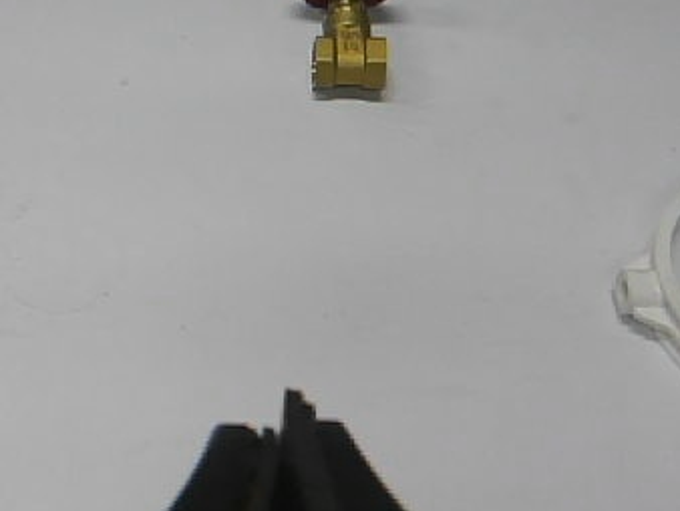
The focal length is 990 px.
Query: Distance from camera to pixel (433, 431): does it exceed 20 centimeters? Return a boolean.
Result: true
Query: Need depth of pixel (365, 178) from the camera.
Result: ~44.3 centimeters
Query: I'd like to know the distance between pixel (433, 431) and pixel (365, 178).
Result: ~12.7 centimeters
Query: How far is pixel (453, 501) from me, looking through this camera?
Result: ~35.0 centimeters
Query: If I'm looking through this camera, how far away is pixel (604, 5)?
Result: ~53.7 centimeters
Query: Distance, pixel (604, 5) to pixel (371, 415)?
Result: ~28.4 centimeters
